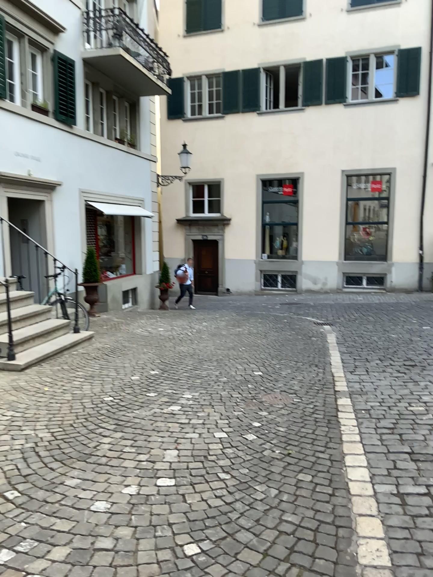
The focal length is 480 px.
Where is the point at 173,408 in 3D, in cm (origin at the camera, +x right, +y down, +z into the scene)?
(-40, 110, 435)

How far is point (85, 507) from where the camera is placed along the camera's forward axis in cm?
265

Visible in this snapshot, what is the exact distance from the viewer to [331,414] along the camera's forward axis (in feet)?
13.7

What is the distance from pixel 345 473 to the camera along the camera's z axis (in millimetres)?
3086

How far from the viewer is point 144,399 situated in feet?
15.0

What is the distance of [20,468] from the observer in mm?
3115

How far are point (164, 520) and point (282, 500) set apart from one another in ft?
2.27

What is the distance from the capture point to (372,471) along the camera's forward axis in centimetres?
311

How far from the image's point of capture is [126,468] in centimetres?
312

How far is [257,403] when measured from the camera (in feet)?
14.7

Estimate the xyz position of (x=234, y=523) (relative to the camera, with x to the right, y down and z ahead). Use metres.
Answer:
(0.09, 1.25, 2.53)

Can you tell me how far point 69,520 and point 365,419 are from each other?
255cm

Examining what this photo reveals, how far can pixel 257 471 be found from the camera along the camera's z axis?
3.12 metres

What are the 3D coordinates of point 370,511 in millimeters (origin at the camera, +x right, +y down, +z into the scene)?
(838, 1236, 2631)
